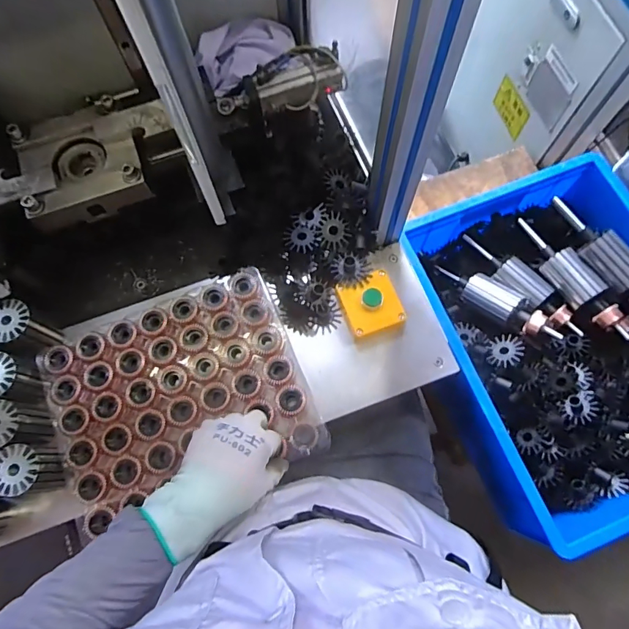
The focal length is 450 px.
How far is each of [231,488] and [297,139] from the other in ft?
1.616

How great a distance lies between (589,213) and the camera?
2.453 ft

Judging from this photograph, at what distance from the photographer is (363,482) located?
1.737 ft

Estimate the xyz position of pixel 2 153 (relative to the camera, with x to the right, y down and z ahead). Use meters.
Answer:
(-0.454, -0.234, 0.661)

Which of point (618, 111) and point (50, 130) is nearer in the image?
point (50, 130)

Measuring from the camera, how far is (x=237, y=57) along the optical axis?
68.2 cm

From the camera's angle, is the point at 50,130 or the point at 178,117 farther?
the point at 50,130

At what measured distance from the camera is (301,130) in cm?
67.7

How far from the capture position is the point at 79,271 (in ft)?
2.128

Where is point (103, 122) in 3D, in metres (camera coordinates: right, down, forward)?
(-0.265, -0.242, 0.571)

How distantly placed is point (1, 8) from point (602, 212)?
3.061ft

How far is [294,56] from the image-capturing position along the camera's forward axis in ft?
1.889

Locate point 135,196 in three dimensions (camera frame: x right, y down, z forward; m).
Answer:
(-0.222, -0.147, 0.564)

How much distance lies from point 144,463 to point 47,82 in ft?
2.088

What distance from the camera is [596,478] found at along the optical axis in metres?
0.632

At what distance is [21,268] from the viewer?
22.94 inches

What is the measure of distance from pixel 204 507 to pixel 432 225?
1.653 ft

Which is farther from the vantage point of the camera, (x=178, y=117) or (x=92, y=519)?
(x=92, y=519)

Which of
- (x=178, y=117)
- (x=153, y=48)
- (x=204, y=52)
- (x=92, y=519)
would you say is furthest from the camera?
(x=204, y=52)

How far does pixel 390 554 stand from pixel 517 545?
130.9cm

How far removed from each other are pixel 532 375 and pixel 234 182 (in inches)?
18.78

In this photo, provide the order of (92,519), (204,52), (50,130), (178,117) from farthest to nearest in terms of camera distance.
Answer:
(204,52) → (50,130) → (92,519) → (178,117)

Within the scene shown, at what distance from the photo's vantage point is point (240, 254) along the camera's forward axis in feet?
2.102
